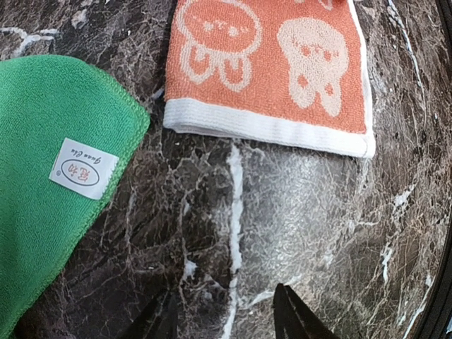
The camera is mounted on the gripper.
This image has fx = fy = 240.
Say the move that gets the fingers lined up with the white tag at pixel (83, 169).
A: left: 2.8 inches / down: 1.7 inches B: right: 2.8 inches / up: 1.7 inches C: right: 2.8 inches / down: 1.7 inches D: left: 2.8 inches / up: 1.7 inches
D: left: 2.8 inches / up: 1.7 inches
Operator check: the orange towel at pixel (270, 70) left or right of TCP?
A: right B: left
A: right
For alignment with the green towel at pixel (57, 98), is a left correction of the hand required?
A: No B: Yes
B: Yes
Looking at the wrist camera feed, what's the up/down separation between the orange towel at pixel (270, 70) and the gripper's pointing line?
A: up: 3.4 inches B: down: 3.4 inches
A: up: 3.4 inches
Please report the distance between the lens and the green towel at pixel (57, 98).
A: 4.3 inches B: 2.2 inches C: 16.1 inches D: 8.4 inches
A: 4.3 inches
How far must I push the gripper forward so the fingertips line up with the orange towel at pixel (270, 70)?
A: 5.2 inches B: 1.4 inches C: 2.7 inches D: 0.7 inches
C: 2.7 inches
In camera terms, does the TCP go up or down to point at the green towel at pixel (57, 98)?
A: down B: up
B: up
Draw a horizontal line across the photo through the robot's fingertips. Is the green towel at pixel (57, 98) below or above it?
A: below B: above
B: above
